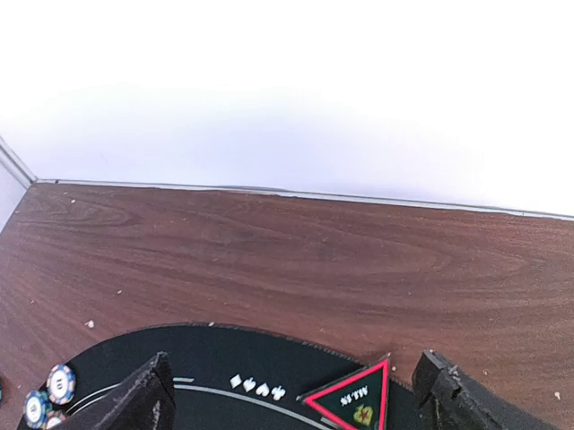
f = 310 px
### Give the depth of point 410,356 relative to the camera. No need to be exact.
Approximately 187 millimeters.

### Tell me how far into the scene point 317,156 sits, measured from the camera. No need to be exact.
Approximately 258 millimeters.

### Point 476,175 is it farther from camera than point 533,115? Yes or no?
Yes.

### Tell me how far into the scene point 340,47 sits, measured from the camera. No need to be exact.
Approximately 174 millimeters.

